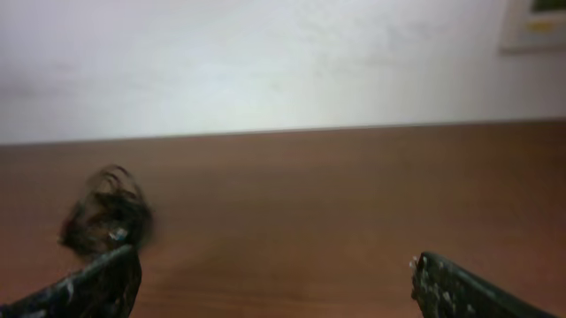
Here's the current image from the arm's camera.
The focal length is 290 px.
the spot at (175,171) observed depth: 512 mm
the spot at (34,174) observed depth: 554 mm
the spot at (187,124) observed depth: 652 mm
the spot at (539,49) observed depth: 523 mm
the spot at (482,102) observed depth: 575 mm
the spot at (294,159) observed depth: 511 mm
